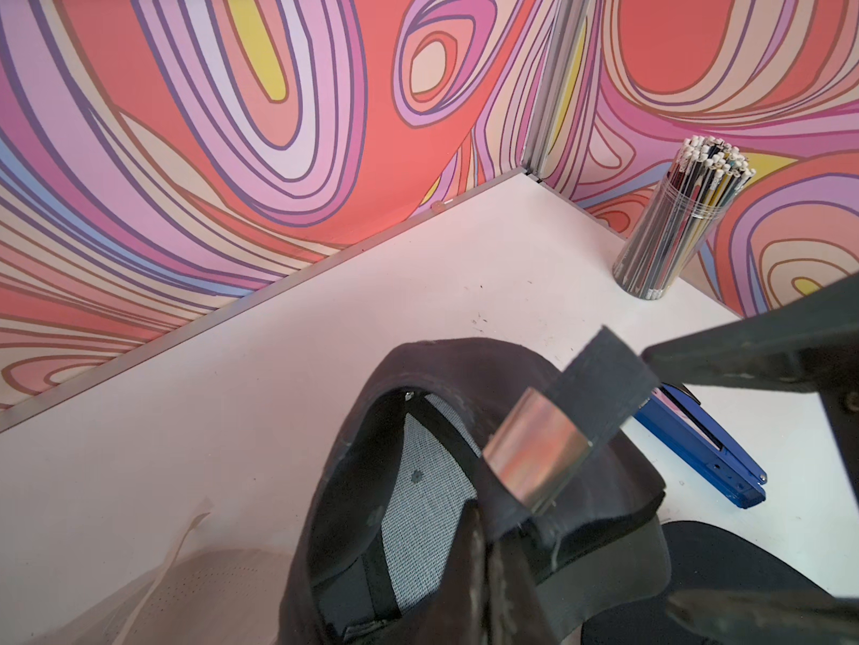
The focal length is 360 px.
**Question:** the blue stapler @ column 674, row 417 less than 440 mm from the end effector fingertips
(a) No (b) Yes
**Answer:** (b)

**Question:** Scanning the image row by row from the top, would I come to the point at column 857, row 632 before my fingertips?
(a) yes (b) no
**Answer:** (b)

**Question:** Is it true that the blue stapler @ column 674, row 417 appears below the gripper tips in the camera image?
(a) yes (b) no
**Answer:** (b)

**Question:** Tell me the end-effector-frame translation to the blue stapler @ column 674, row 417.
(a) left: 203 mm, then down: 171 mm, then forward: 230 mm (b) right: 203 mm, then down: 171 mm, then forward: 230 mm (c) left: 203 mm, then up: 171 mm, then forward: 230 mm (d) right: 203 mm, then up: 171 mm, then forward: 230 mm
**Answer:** (b)

